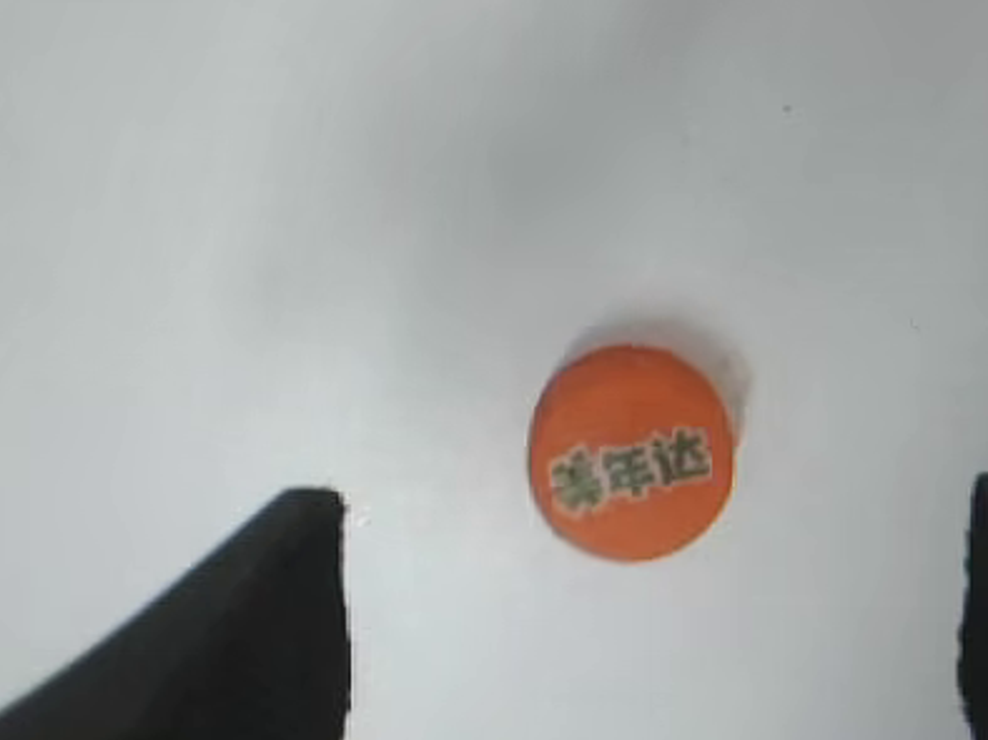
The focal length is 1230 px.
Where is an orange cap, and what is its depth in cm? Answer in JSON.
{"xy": [630, 452], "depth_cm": 15.7}
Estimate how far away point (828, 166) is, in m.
0.165
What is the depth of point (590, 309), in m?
0.170
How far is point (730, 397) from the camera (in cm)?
17.4
